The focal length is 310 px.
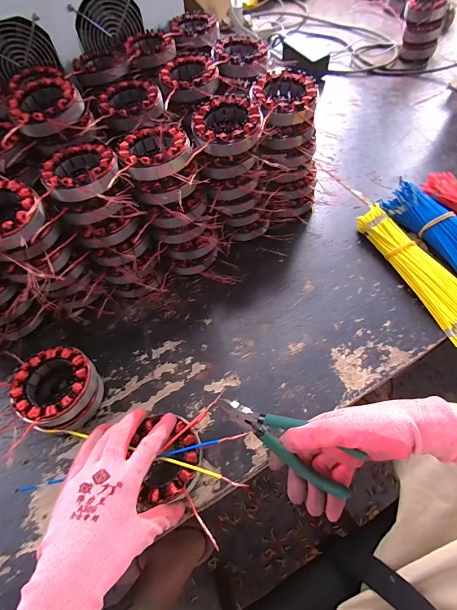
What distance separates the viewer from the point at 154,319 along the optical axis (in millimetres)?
459

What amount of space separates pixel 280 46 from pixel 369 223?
65.0 centimetres

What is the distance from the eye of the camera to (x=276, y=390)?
39.1cm

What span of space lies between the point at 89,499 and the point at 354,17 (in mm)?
1334

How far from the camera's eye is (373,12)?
0.935 meters

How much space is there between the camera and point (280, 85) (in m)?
0.430

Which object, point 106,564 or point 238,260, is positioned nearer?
point 106,564

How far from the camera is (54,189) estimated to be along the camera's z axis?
350 millimetres

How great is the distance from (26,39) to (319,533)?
1138mm

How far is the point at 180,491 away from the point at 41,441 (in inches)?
7.30

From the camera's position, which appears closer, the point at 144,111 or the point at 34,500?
the point at 34,500

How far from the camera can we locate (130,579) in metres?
0.532

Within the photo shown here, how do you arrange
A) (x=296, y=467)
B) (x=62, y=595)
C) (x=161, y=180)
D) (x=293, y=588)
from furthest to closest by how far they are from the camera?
(x=293, y=588)
(x=161, y=180)
(x=296, y=467)
(x=62, y=595)

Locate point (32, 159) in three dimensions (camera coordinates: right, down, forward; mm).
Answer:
(-258, -192, 414)

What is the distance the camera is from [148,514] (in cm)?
28.8

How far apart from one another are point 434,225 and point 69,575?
584mm

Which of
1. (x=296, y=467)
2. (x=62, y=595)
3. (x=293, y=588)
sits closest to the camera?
(x=62, y=595)

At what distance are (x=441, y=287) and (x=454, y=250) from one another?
0.073m

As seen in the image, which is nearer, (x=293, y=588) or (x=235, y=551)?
(x=293, y=588)

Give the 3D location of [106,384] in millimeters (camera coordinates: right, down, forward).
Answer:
(-157, 102, 407)

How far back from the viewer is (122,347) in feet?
1.437

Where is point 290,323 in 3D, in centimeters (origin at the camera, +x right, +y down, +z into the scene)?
(8.7, 2.6, 44.3)

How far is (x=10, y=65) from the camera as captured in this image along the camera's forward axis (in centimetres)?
49.4
